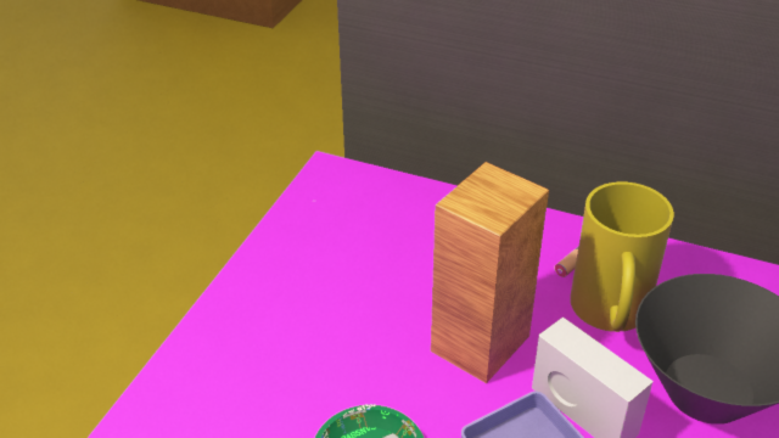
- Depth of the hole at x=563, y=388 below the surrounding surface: 3 mm
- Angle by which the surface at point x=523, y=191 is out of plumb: 90°
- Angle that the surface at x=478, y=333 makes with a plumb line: 0°
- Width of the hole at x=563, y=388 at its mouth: 32 mm
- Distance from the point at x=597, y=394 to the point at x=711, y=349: 140 mm
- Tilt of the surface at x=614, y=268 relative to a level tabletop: 90°
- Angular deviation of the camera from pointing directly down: 50°
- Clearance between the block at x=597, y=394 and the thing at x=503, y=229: 31 mm
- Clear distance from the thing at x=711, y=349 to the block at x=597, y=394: 9 mm
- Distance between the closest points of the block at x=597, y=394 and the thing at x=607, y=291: 41 mm
